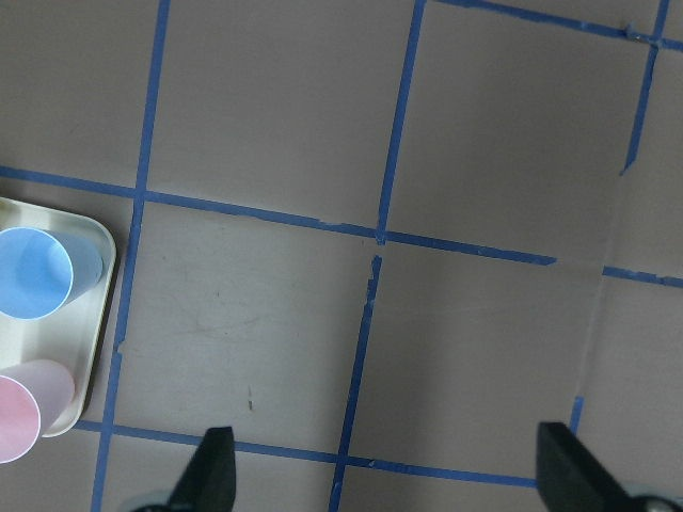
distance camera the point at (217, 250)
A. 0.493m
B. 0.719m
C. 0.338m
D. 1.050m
A
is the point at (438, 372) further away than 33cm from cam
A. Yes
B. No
A
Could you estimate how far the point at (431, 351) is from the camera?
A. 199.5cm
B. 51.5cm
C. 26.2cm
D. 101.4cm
B
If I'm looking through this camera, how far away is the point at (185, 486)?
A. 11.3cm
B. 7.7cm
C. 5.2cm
A
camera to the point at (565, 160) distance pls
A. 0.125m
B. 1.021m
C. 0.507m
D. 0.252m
C
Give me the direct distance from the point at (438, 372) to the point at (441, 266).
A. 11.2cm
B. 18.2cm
A
